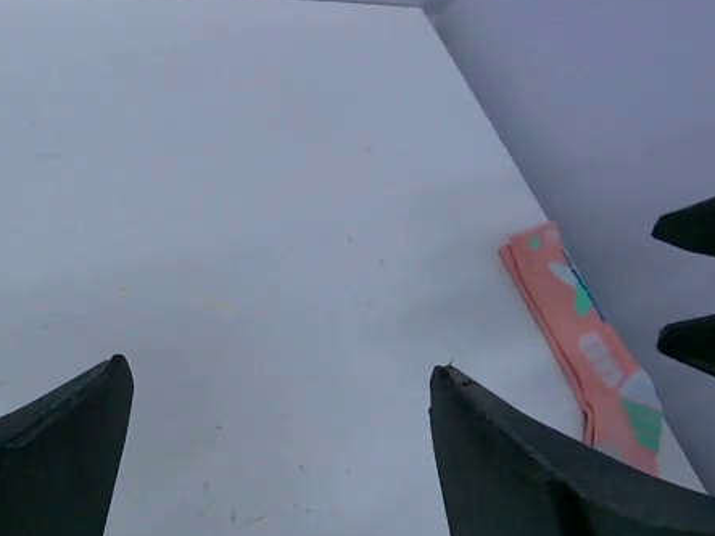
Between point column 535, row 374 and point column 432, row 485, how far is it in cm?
18.0 centimeters
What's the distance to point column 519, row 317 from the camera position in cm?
64.7 centimeters
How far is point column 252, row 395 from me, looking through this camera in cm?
45.4 centimeters
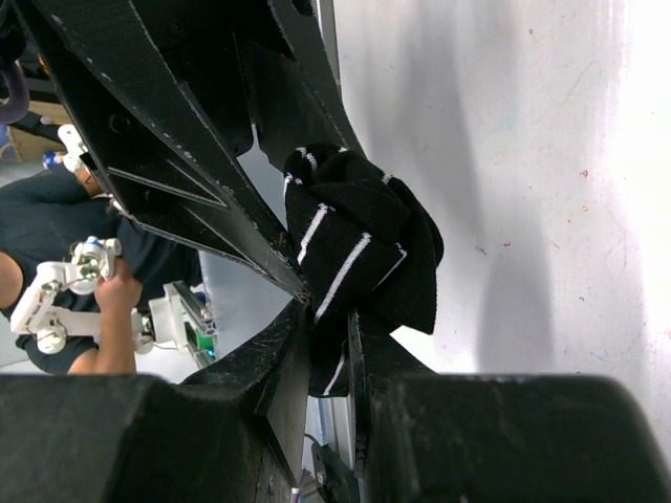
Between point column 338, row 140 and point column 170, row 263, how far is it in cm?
118.9 centimeters
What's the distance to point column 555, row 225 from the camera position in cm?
15.3 centimeters
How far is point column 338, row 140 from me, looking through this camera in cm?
13.1 centimeters
